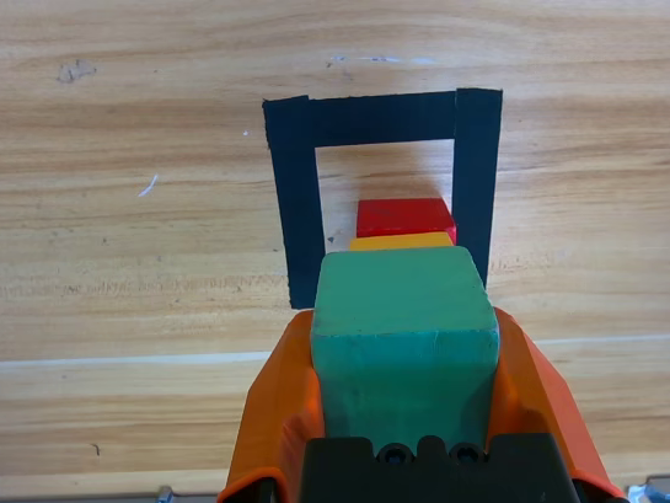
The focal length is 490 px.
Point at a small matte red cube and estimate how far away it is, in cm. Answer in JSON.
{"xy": [382, 215], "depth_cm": 20.8}
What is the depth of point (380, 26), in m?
0.192
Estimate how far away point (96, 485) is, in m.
0.321
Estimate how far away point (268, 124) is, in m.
0.211
